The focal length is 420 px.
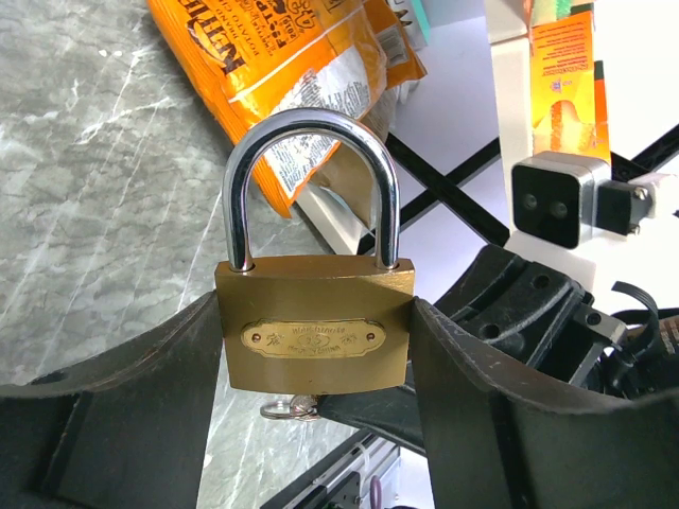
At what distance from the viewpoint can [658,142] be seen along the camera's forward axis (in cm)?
46.4

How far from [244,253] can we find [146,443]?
64 mm

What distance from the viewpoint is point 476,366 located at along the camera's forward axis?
0.086 meters

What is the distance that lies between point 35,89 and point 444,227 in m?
0.619

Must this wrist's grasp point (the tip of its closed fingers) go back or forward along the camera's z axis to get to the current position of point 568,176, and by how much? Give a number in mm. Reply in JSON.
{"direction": "forward", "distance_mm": 46}

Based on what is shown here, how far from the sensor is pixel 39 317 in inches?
8.80

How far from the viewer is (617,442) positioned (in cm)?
4.4

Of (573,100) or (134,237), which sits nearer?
(134,237)

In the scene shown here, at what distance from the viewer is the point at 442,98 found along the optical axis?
740 millimetres

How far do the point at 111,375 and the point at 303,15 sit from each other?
12.98 inches

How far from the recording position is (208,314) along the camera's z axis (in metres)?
0.124

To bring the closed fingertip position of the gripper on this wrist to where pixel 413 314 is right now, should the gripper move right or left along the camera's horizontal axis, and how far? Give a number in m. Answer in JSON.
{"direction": "right", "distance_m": 0.031}

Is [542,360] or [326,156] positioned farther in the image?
[326,156]

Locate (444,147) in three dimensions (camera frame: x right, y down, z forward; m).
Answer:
(0.182, -0.188, 0.711)

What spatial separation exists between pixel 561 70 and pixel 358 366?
0.313 metres

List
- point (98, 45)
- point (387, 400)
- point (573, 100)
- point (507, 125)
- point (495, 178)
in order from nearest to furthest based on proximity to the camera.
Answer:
1. point (387, 400)
2. point (98, 45)
3. point (507, 125)
4. point (573, 100)
5. point (495, 178)

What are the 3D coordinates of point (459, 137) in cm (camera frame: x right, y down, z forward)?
(21.1, -20.8, 71.8)

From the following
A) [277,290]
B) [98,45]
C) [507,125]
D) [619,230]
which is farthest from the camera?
[507,125]

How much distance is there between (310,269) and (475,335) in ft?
0.286

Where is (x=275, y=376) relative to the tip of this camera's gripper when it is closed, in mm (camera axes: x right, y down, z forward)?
(-17, 25, 0)

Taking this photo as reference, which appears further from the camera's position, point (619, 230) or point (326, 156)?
point (326, 156)

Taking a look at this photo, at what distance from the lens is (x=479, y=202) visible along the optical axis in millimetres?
503

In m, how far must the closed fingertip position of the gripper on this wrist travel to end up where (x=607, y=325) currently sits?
0.124

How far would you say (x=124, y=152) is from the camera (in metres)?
0.268

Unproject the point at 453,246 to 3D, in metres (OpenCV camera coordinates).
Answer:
(0.200, -0.018, 0.720)

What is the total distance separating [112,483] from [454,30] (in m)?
0.851

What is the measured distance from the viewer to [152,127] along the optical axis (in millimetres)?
286
